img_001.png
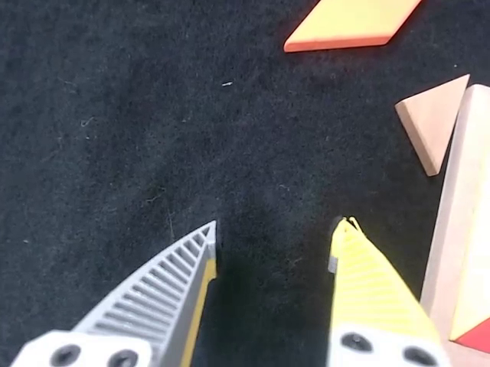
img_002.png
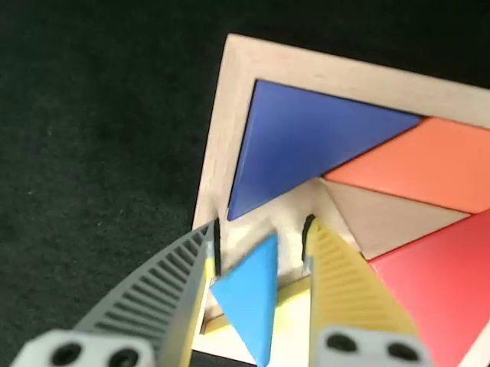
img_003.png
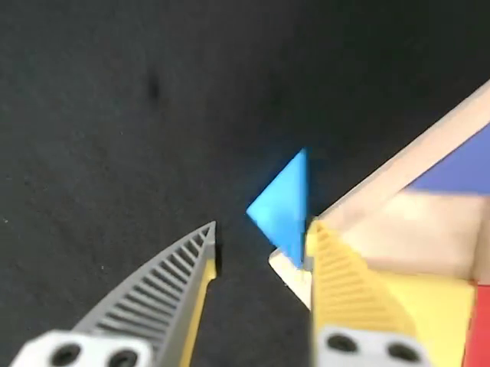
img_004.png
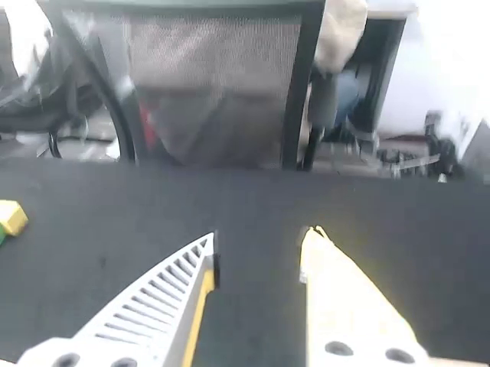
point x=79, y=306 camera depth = 38.0 cm
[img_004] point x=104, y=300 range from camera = 38.6 cm
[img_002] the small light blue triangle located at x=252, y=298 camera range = 12.7 cm
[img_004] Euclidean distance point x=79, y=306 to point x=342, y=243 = 31.6 cm
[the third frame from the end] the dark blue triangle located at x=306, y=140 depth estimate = 10.9 cm
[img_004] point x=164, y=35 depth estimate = 54.5 cm
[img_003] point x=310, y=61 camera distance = 13.8 cm
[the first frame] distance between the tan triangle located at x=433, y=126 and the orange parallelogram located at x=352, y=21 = 5.6 cm
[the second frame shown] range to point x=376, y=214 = 11.5 cm
